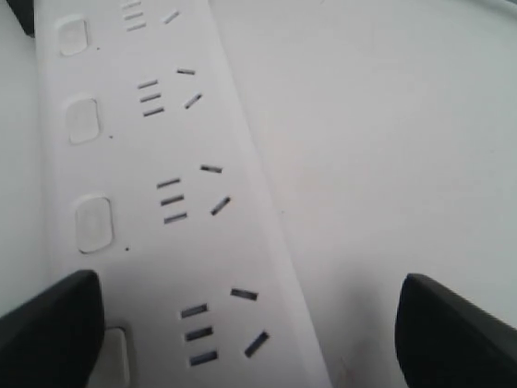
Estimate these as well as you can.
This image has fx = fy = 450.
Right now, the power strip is 1.8 inches from the gripper tips.
